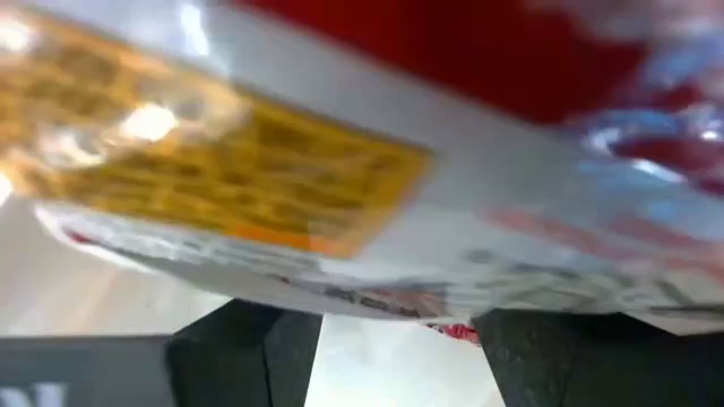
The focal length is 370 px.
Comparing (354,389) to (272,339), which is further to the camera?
(354,389)

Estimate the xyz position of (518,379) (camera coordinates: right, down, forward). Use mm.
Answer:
(35, 39, 80)

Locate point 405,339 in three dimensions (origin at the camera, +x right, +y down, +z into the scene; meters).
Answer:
(0.016, 0.050, 0.134)

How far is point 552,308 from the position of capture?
65 millimetres

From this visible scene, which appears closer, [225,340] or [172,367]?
[172,367]

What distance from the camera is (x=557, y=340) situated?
66 mm

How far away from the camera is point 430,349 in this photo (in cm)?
13.6

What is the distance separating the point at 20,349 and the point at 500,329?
0.085 metres

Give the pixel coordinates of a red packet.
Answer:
(373, 170)

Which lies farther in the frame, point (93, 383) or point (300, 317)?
point (300, 317)

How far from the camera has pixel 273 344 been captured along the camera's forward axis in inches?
2.44

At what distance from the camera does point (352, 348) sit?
0.133 metres

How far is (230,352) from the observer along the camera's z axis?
47 millimetres

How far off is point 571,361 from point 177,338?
0.062 meters

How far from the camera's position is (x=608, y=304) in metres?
0.061

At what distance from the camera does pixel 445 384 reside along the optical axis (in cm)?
13.7
